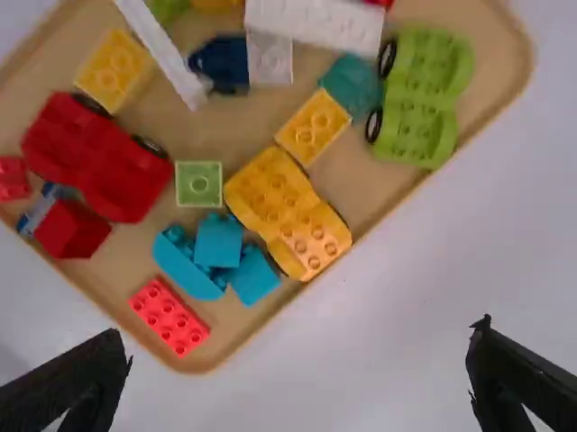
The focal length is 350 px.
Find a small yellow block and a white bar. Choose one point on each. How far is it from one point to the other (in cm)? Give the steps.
Small yellow block: at (313, 126), depth ~ 24.8 cm
White bar: at (315, 23), depth ~ 23.8 cm
Difference in the image plane ~ 6.8 cm
Depth difference = 24.8 - 23.8 = 1.0 cm
Straight-line distance = sqrt(difference in the image plane**2 + depth difference**2) = sqrt(6.8**2 + 1.0**2) = 6.9 cm
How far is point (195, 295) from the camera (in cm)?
25.4
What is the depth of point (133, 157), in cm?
24.2
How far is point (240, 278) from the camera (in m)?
0.264
